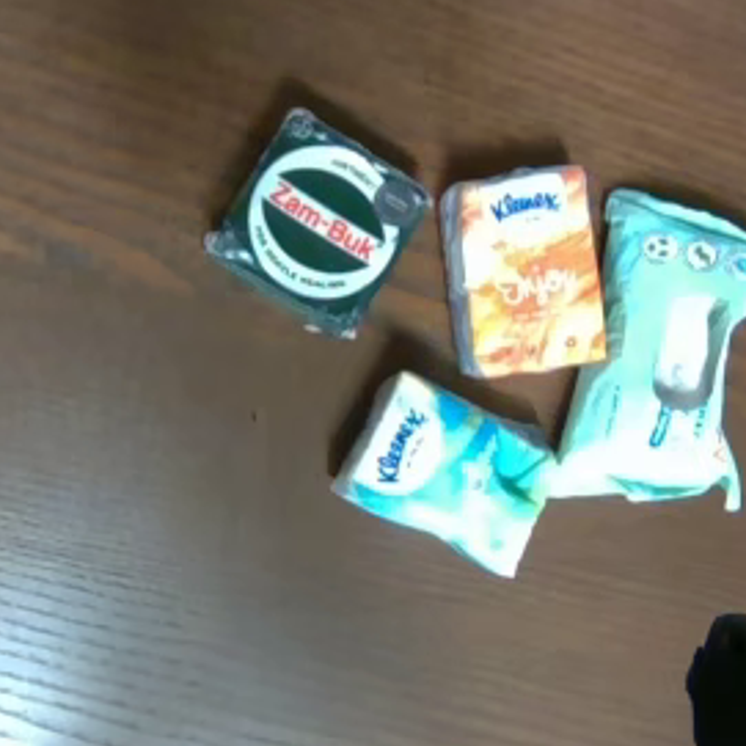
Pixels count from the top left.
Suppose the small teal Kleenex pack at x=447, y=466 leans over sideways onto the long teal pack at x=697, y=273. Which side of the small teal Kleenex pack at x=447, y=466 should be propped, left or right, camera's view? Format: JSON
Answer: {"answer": "right"}
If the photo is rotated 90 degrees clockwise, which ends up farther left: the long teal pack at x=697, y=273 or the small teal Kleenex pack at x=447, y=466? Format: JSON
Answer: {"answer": "the small teal Kleenex pack"}
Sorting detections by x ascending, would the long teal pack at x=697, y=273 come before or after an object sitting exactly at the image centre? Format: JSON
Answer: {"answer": "after"}
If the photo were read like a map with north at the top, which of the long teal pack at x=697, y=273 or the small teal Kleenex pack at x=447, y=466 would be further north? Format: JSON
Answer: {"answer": "the long teal pack"}
